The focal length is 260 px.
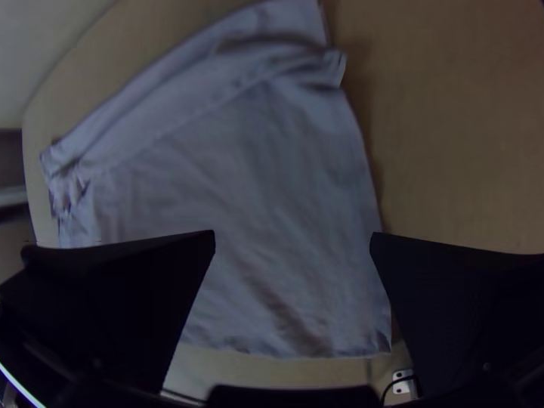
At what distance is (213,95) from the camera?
253 millimetres

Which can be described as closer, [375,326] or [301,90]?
[301,90]

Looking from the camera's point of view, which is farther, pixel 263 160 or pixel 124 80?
pixel 124 80

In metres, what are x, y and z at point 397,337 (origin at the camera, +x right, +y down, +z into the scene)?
(0.142, 0.163, 0.253)

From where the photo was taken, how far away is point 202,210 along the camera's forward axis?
0.953 feet

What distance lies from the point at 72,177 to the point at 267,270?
1.208 ft

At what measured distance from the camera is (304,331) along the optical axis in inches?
11.10

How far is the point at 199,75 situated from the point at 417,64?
0.724ft

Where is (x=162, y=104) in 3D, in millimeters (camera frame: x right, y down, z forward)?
(-129, -110, 265)

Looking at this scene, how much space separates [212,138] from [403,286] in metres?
0.241

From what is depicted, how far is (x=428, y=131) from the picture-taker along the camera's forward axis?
20.3 centimetres

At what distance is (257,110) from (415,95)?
0.157 meters

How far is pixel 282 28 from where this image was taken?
0.702 ft

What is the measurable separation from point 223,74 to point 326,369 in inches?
14.87

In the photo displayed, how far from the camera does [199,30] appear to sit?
0.829 feet

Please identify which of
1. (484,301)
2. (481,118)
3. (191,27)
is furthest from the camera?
(191,27)

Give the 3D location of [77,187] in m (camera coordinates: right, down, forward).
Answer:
(-0.341, -0.016, 0.360)

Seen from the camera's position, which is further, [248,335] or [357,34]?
[248,335]

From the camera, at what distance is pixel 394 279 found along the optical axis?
0.088 meters

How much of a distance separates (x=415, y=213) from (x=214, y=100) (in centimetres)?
23.5

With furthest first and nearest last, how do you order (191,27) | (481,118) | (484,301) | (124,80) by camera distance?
(124,80)
(191,27)
(481,118)
(484,301)

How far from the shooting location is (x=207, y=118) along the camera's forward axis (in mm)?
267

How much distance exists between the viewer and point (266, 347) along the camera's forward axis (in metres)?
0.304
